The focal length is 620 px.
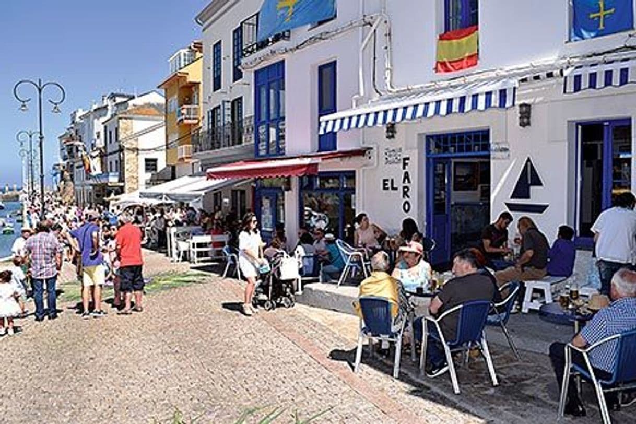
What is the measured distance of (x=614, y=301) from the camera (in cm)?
559

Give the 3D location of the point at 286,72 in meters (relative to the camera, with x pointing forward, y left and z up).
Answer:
(18.12, 0.91, 4.08)

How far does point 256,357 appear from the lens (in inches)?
330

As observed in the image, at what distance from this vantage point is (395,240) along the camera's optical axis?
12195 millimetres

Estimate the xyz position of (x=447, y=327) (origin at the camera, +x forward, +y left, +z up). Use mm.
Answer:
(6715, -1403, -1250)

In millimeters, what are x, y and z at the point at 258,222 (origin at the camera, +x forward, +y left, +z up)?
(20625, 1985, -355)

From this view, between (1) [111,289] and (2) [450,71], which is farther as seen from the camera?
(1) [111,289]

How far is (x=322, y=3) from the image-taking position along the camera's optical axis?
53.0ft

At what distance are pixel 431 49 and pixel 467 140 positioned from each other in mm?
2099

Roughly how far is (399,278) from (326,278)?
14.9 ft

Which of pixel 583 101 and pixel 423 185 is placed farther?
pixel 423 185

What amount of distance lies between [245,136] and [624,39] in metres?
17.1

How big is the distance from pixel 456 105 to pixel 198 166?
82.1ft

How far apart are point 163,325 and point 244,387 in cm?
392

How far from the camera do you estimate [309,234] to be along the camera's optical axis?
14523mm

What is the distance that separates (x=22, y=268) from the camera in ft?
45.2

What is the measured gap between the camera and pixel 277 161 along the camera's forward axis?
16.3m

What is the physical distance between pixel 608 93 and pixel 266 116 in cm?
1200

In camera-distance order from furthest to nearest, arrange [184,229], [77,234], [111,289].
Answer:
[184,229] → [111,289] → [77,234]

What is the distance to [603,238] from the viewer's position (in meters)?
8.40

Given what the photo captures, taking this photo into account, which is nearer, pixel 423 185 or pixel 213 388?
pixel 213 388

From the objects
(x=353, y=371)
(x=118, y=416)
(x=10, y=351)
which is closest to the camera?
(x=118, y=416)

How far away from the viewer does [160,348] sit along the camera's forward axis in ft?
29.7
